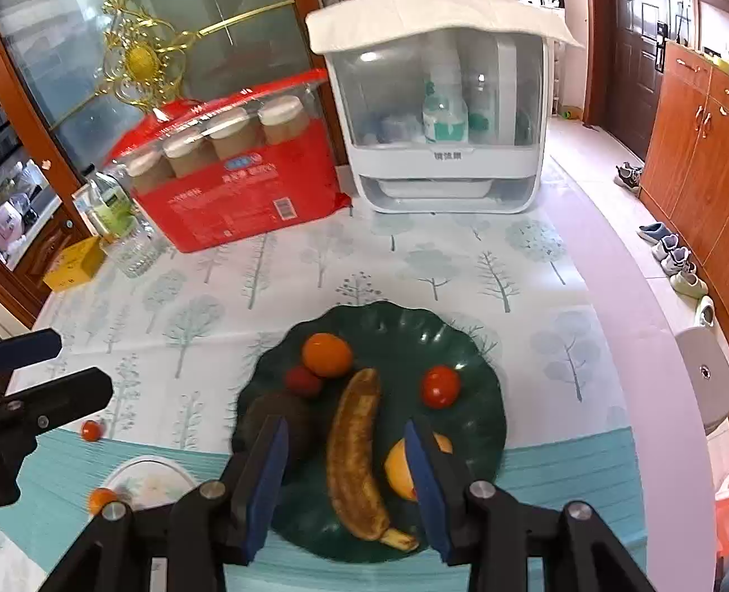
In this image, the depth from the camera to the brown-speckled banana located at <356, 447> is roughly 0.24 meters.
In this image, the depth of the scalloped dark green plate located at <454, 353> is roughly 0.30 meters.
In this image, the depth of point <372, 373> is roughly 0.29 meters.
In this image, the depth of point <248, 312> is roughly 0.40 meters.
